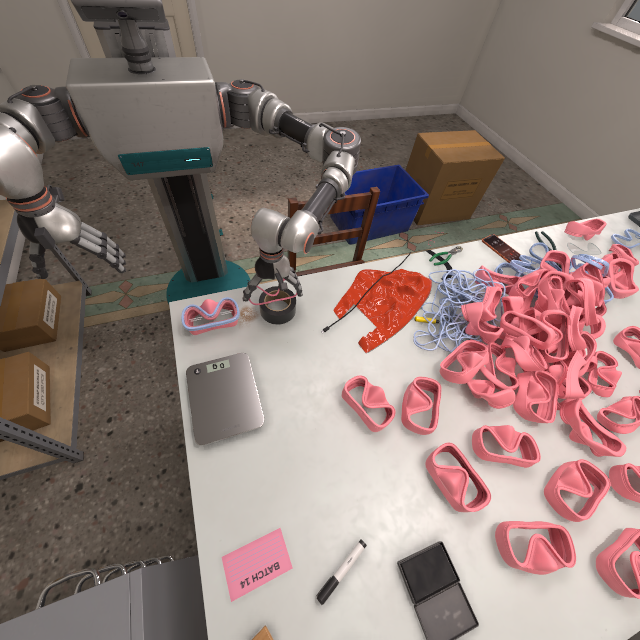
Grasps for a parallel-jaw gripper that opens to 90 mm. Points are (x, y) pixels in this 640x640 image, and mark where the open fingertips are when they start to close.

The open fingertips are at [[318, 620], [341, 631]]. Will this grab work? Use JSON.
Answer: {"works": false, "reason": "misses"}

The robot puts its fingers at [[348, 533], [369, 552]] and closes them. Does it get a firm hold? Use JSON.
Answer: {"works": false, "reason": "off_balance"}

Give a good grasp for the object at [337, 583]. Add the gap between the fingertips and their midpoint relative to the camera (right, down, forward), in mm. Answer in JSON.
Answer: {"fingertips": [[335, 561], [350, 580]], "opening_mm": 42, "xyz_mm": [47, 517, 648]}

